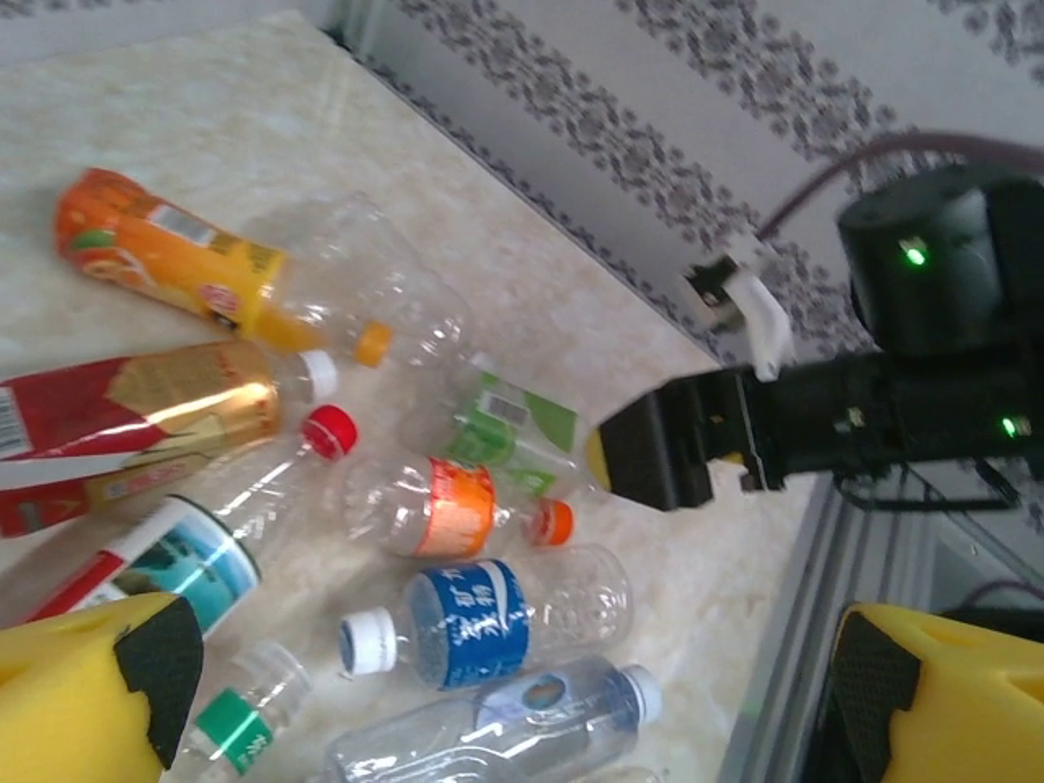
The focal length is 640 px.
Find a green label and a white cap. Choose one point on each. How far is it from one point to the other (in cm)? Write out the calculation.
Green label: pixel (230, 721), depth: about 26.8 cm
White cap: pixel (367, 640), depth: about 31.0 cm
Offset in the image plane: about 5.3 cm
Depth offset = 31.0 - 26.8 = 4.2 cm
Distance = sqrt(offset in the image plane^2 + depth offset^2) = sqrt(5.3^2 + 4.2^2) = 6.8 cm
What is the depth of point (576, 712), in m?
0.347
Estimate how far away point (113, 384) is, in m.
0.309
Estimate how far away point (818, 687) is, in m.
0.461
